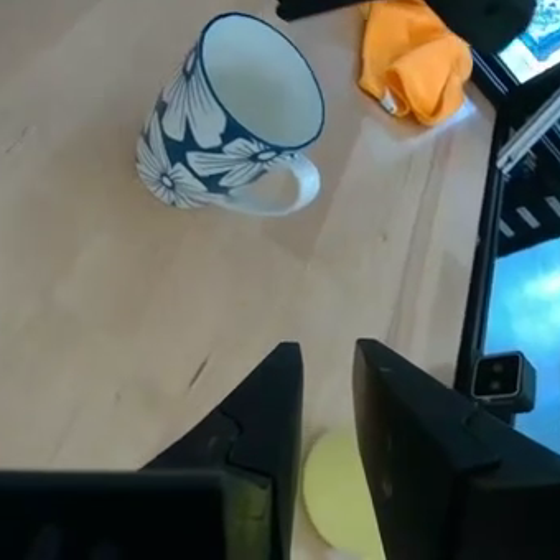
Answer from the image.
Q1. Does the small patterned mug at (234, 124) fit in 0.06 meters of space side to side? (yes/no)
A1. no

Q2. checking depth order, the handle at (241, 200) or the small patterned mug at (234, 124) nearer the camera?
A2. small patterned mug

